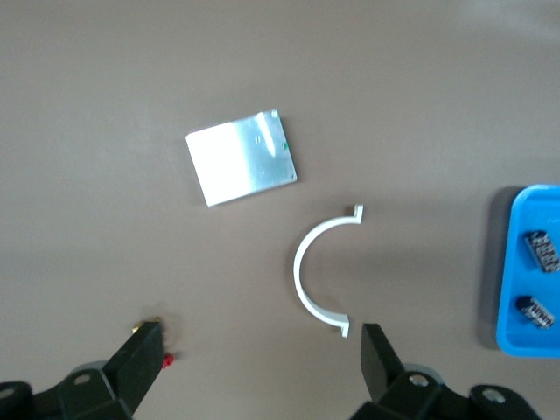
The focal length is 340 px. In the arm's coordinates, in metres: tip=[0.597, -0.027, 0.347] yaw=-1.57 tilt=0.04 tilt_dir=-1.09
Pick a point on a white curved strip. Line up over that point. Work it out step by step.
White curved strip: at (339, 319)
Spot straight below the gripper: (269, 238)
Offset right in the image: about 0.103 m
Offset up in the image: about -0.126 m
Image right, in the arm's axes = (cos(yaw), sin(yaw)) = (cos(-1.57), sin(-1.57)) = (0.001, -1.000)
Image up, in the arm's axes = (-sin(yaw), cos(yaw)) = (1.000, 0.001)
Move = offset right * image right + offset up * image up = 0.103 * (0.001, -1.000) + (-0.126) * (1.000, 0.001) = (-0.126, -0.103) m
Target = tip + move = (0.597, -0.027) + (-0.126, -0.103) = (0.471, -0.130) m
Distance to move = sqrt((-0.126)^2 + (-0.103)^2) = 0.163 m
Lined up already (within 0.02 m)? 0.163 >= 0.02, so no
